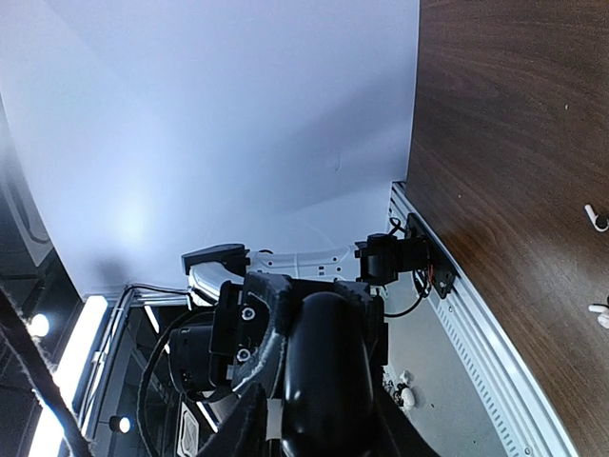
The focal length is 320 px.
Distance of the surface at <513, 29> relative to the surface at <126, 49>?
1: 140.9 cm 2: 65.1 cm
2

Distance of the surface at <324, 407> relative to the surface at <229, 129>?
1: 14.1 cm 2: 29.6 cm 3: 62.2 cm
3

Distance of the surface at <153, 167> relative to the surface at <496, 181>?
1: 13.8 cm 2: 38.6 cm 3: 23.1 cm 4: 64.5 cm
4

